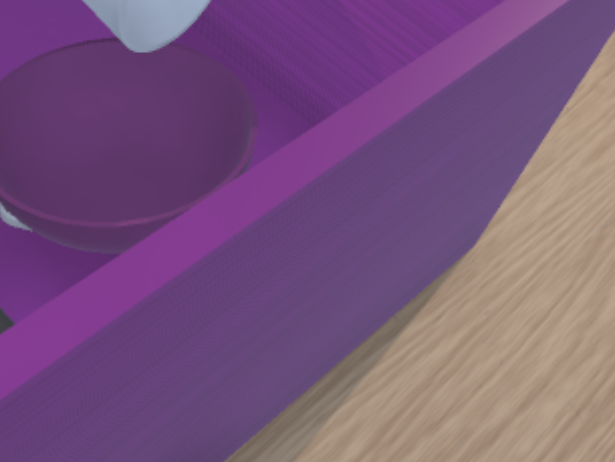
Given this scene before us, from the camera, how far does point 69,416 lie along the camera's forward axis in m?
0.28

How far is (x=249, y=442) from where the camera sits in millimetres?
493

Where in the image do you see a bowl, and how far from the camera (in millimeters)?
(111, 140), 565 millimeters

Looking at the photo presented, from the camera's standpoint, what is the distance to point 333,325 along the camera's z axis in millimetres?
464

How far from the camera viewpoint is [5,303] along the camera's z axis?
0.50 meters
